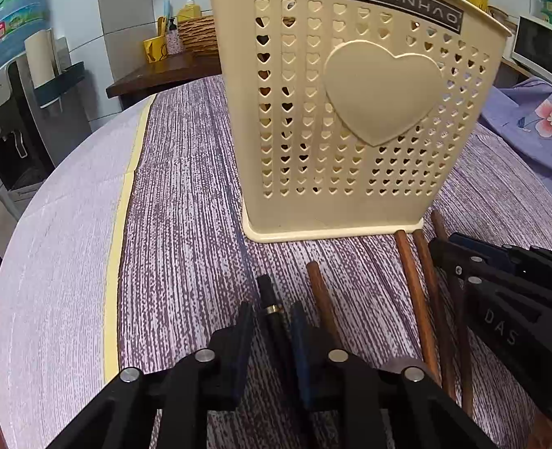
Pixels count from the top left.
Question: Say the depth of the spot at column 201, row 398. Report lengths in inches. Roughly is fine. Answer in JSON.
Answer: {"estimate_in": 2}

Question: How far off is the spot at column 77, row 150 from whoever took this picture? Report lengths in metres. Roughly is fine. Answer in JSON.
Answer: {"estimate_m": 0.26}

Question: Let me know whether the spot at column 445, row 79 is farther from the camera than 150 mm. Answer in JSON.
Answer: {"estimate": false}

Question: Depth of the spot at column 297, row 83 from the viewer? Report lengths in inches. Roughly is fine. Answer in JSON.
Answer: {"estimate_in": 3}

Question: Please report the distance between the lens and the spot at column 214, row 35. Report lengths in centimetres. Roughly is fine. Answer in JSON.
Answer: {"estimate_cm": 52}

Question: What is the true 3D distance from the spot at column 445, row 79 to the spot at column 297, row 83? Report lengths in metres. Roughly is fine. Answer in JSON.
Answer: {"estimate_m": 0.07}

